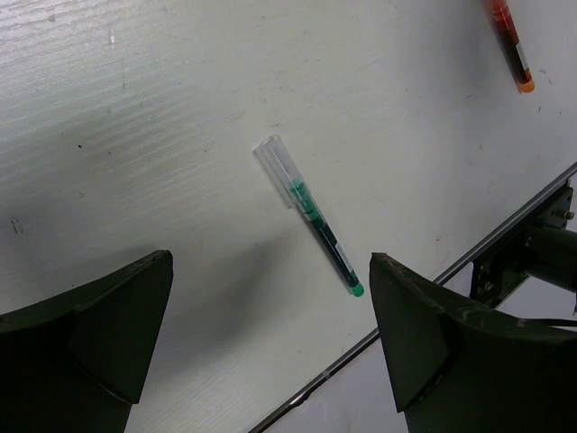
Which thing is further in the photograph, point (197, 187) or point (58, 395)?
point (197, 187)

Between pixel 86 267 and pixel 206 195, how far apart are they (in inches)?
2.49

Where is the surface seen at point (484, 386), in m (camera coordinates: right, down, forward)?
(0.038, 0.031, 0.065)

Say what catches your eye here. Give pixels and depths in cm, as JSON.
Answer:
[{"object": "green pen", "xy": [315, 226], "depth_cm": 21.7}]

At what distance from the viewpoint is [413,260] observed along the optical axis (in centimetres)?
30.0

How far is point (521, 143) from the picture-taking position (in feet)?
1.129

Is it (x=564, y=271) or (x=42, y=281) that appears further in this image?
(x=564, y=271)

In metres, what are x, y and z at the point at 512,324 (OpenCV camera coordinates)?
(0.050, 0.022, 0.075)

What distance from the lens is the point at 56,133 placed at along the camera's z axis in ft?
0.442

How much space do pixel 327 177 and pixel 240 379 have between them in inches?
5.59

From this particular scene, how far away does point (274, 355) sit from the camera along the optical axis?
0.792 feet

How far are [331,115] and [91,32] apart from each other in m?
0.125

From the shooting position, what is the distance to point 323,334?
26.3 cm

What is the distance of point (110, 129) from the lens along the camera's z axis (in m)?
0.145

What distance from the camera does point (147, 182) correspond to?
159 mm

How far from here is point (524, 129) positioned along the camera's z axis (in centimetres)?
33.9

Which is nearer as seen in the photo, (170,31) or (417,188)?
(170,31)

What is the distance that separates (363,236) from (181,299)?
0.134 meters
